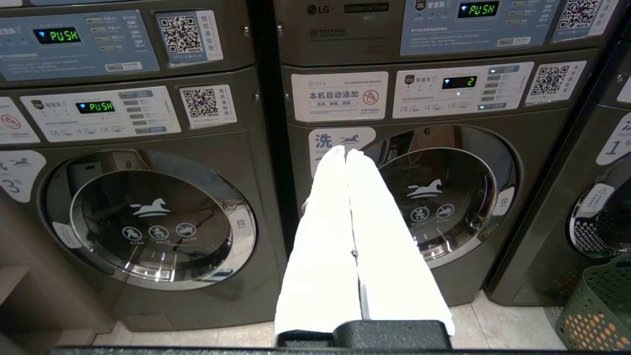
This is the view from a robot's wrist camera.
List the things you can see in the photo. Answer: Laundry machines, QR code stickers, digital displays, a green plastic basket, a tiled floor and a white gripper.
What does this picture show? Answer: A white gripper reaches toward a row of dark grey front-loading laundry machines with control panels and QR codes on them.
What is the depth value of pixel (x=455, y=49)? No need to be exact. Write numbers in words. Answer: Sixty centimetres.
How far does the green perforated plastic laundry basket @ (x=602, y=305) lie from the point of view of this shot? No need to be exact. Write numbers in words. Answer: Ninety-four centimetres.
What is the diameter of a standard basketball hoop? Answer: About 46 cm (18 inches)
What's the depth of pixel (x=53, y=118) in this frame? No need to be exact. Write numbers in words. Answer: Sixty-five centimetres.
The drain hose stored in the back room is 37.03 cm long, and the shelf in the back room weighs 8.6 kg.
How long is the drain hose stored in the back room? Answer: The drain hose is 37.03 cm long.
